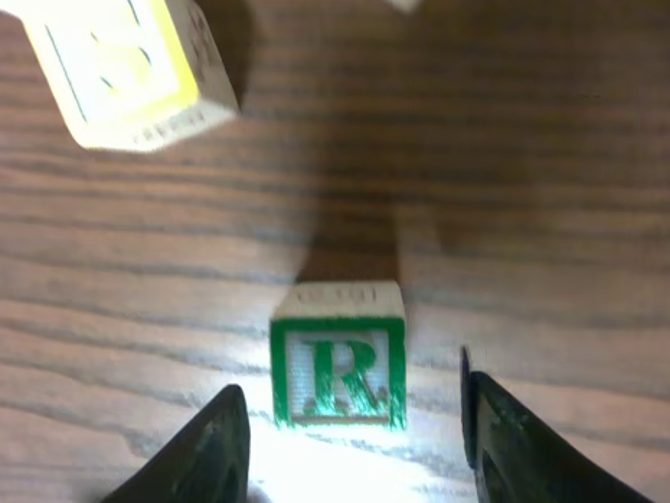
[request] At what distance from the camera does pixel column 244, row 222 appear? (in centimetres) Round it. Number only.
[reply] 13
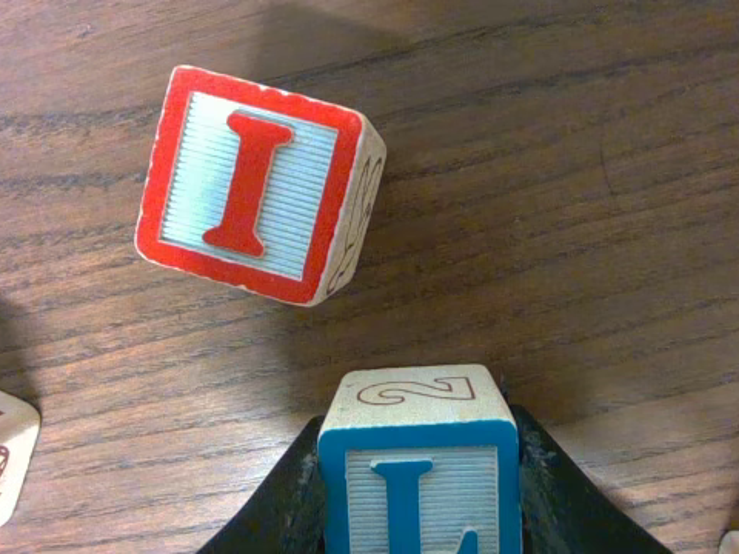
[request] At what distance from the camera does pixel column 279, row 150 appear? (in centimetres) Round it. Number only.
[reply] 7
